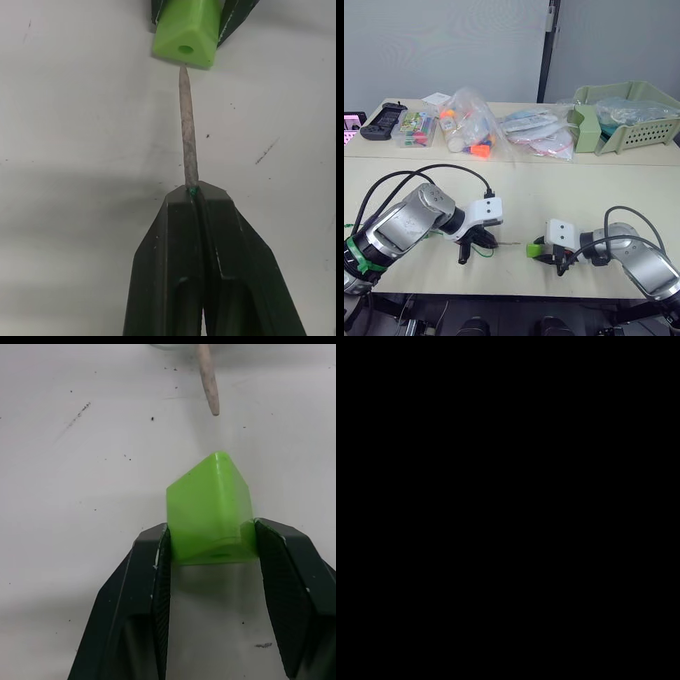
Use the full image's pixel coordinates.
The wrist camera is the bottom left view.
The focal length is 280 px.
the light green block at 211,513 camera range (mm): 81
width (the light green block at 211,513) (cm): 2.9
